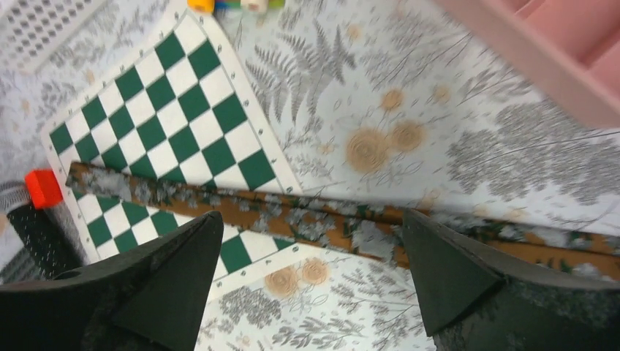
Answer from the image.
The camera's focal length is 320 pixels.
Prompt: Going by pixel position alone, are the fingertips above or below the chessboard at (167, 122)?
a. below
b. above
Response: a.

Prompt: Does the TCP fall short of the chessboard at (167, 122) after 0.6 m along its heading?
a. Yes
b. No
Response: b.

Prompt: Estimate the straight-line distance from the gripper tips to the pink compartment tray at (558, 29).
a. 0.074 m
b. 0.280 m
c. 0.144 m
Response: b.

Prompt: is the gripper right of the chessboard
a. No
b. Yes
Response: b.

